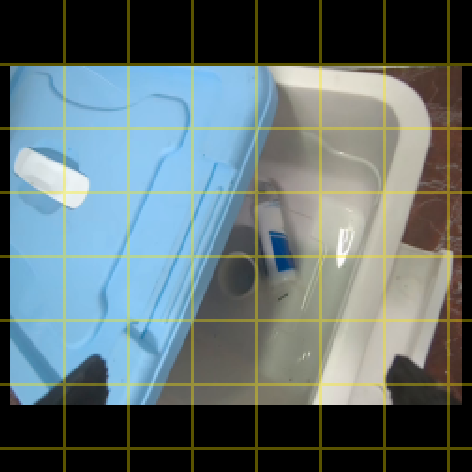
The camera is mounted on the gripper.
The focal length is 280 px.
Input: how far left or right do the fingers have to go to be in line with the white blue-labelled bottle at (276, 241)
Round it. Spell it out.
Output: Right: four centimetres
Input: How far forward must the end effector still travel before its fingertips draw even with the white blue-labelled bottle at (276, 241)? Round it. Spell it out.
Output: Nineteen centimetres
